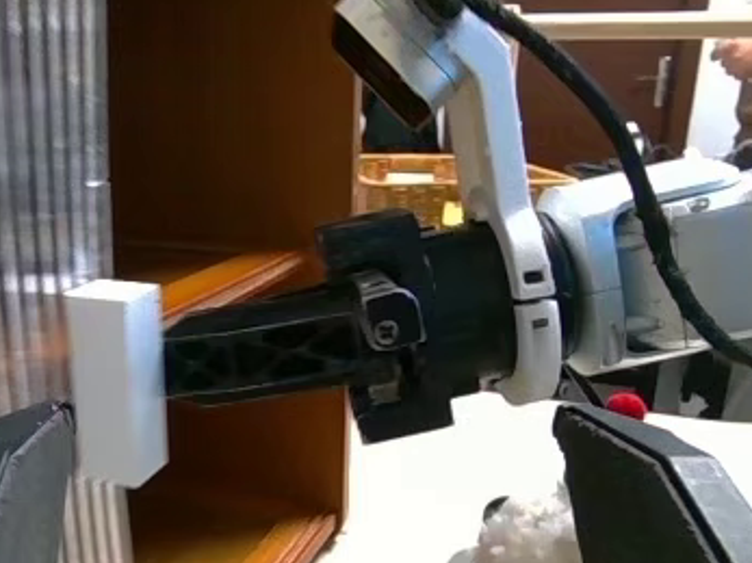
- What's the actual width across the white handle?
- Approx. 23 millimeters
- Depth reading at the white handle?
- Approx. 213 millimeters
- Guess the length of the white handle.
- Approx. 53 millimeters
